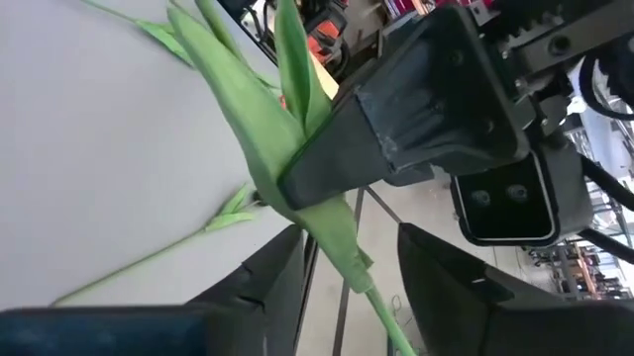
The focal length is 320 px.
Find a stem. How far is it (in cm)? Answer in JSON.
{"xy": [117, 14], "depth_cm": 44.7}
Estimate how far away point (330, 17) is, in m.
1.70
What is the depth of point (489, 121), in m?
0.10
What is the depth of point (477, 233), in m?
0.16
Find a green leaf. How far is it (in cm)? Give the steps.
Location: (304, 95)
Edges: (280, 73), (312, 62)
Apparent size = √((312 − 280)² + (73 − 62)²) = 34 px
Real size ≈ 1.2 cm
Distance = focal length × real size / apparent size = 320 × 1.2 / 34 = 11.3 cm
